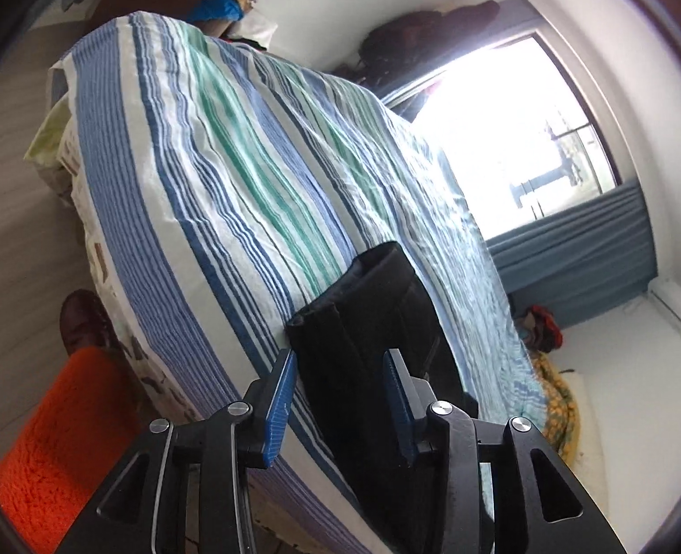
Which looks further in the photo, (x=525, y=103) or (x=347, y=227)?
(x=525, y=103)

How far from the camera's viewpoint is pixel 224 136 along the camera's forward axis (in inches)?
7.30

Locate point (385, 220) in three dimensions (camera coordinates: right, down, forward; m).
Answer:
(0.065, -0.082, 0.387)

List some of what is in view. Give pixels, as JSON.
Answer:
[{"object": "blue curtain", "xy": [576, 258]}, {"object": "bright window", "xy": [510, 125]}]

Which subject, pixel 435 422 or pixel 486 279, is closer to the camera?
pixel 435 422

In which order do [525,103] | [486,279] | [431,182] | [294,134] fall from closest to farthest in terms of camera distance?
1. [294,134]
2. [431,182]
3. [486,279]
4. [525,103]

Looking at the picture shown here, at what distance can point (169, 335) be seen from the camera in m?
0.109

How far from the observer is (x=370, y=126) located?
49.7 centimetres

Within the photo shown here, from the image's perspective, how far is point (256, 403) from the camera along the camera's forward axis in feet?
0.262

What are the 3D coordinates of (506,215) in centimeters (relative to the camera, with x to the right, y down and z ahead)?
(191.2, -72.2, 268.3)

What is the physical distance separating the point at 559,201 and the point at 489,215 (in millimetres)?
910

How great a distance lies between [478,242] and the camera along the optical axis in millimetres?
1339

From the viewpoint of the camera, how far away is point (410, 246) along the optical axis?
1.425 ft

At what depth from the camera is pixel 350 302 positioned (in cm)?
15.9

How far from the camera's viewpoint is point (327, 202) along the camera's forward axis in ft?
0.904

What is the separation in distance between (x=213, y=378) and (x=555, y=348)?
3.136 m

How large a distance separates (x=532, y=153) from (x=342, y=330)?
11.418ft

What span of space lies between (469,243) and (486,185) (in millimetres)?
2293
